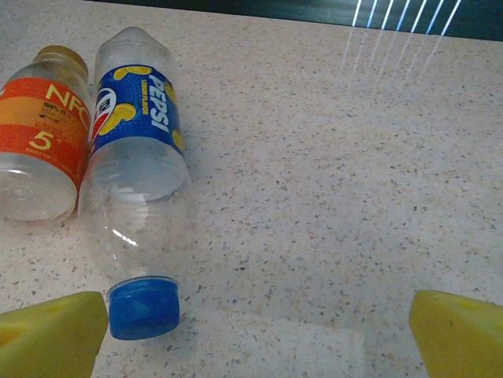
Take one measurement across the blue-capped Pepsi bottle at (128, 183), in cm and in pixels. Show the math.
Real size: about 5.8 cm
Edges: (80, 190), (189, 176)
Apparent size = sqrt((189 - 80)^2 + (190 - 176)^2) = 110 px
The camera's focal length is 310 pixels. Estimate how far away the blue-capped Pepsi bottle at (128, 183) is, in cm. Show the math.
Depth = focal length * real size / apparent size = 310 * 5.8 / 110 = 16.3 cm
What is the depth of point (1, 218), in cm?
20.4
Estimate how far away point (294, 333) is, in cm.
16.6
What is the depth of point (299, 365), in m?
0.156
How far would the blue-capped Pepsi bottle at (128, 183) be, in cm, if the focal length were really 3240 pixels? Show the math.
Depth = focal length * real size / apparent size = 3240 * 5.8 / 110 = 170.8 cm
